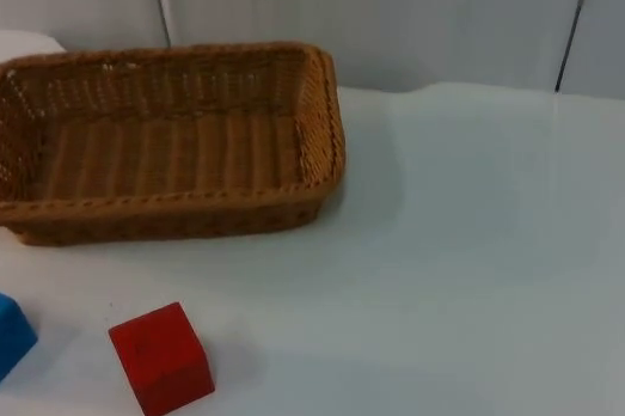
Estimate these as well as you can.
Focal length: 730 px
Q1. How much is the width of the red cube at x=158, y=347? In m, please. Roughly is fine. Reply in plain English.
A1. Close to 0.05 meters.

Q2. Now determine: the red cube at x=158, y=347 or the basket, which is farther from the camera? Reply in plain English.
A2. I'd go with the basket.

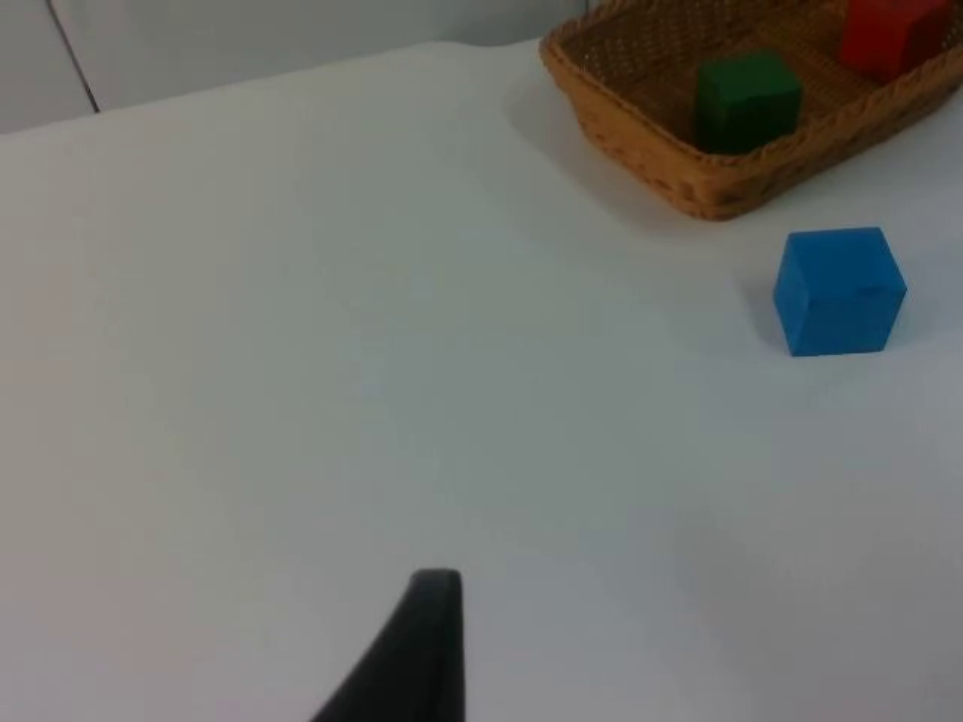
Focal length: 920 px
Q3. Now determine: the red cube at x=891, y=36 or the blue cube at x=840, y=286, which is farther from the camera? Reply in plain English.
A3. I'd go with the red cube.

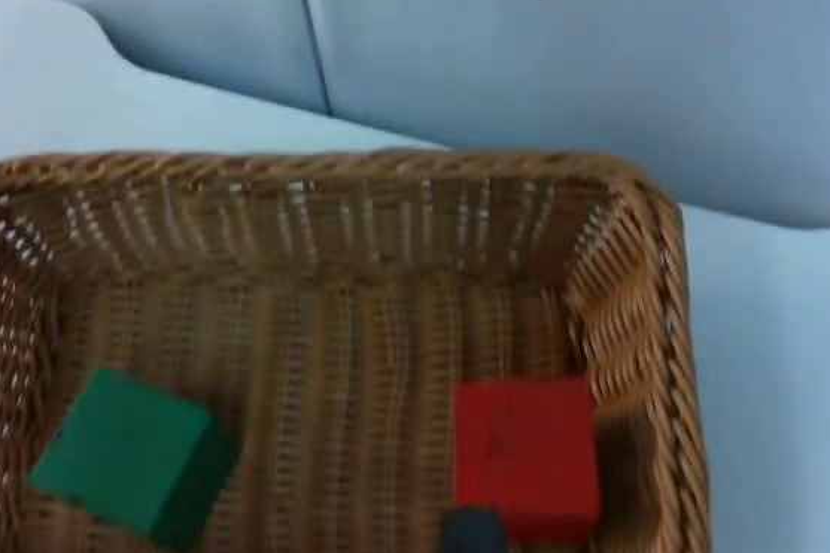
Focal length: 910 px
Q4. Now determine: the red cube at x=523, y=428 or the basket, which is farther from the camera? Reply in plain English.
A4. I'd go with the basket.

